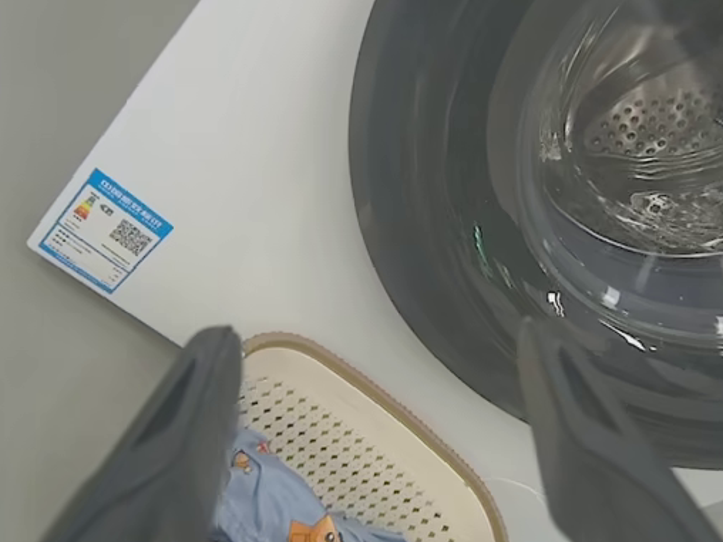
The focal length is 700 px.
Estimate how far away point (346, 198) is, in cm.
46.2
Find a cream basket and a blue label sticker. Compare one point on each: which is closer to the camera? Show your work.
Cream basket: pixel (383, 473), depth ≈ 58.6 cm
Blue label sticker: pixel (106, 235), depth ≈ 51.4 cm
Comparison: 51.4 < 58.6
Closer to the camera: blue label sticker
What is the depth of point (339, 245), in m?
0.49
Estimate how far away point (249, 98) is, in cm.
42.7
